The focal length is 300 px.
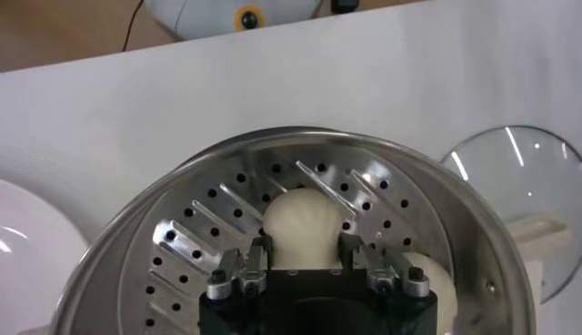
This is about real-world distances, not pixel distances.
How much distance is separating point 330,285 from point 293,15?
2.645 feet

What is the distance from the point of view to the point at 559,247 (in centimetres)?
37.1

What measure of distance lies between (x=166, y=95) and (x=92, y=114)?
8.8cm

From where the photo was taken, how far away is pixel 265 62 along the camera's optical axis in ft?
1.183

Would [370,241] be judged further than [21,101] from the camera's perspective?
No

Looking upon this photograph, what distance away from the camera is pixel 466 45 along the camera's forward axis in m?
0.384

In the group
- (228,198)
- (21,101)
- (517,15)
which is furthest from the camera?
(517,15)

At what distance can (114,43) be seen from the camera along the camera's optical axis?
97.6 cm

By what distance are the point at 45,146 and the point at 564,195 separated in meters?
0.682

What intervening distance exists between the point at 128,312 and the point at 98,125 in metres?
0.224

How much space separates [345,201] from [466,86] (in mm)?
276

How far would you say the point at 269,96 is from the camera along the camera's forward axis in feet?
1.203

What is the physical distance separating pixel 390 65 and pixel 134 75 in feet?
1.018

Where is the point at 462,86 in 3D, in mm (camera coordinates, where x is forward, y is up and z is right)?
(391, 114, 222)

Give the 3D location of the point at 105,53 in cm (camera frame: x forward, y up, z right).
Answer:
(97.5, 39.4, -62.0)

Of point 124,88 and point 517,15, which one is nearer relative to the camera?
point 124,88

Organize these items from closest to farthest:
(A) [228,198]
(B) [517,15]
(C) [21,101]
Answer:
1. (A) [228,198]
2. (C) [21,101]
3. (B) [517,15]

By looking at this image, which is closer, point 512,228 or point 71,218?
point 71,218

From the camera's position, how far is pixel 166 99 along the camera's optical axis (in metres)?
0.353

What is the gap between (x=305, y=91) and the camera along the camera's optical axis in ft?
1.216

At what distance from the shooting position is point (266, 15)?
2.604 feet

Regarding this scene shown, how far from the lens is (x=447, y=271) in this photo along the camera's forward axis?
10.09 inches

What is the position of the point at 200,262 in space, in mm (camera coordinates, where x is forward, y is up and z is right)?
(234, -70, -73)
